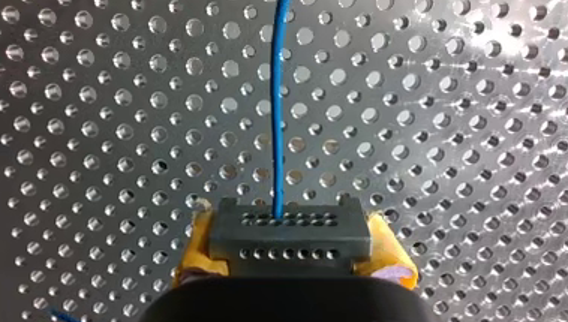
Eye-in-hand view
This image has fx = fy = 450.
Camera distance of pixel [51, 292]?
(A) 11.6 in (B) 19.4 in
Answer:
A
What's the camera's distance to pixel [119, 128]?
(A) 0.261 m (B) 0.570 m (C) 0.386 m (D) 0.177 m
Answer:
A
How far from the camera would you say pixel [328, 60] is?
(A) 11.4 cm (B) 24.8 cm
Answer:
B
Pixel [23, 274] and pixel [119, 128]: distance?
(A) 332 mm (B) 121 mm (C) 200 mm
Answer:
B
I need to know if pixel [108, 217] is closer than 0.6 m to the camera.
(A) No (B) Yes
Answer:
B
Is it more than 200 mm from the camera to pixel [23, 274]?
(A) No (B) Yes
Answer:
B
